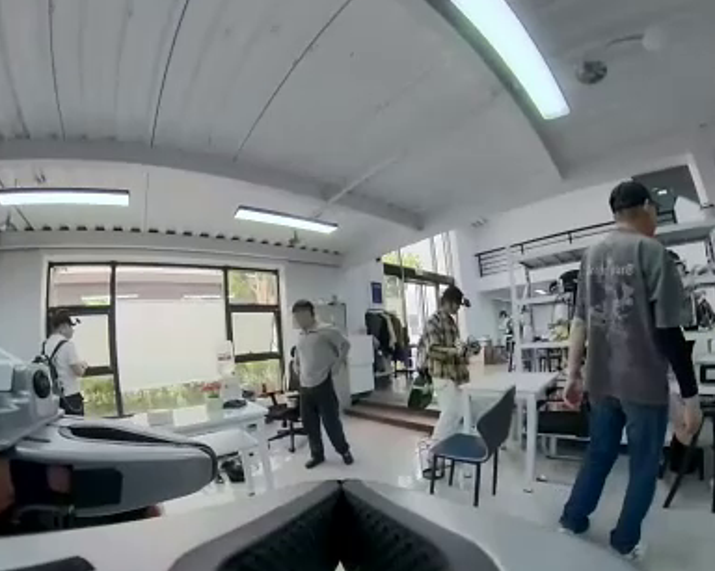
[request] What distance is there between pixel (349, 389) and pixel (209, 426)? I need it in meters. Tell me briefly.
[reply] It comes to 3.47 m.
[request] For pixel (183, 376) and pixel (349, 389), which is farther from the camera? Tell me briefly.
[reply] Pixel (349, 389) is the more distant one.
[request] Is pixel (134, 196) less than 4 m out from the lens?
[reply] yep
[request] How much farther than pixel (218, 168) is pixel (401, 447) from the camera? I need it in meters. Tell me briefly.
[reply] Just about 0.41 m.
